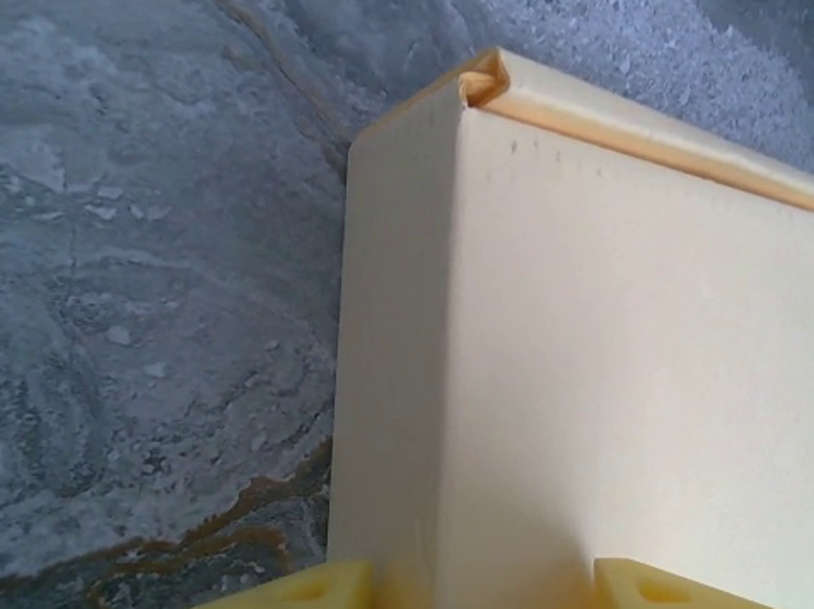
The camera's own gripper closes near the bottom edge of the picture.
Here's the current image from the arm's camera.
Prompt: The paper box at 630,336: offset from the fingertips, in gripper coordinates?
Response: right 2.2 centimeters, up 3.0 centimeters, forward 2.2 centimeters

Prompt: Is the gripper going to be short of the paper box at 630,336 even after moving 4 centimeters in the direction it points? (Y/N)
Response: N

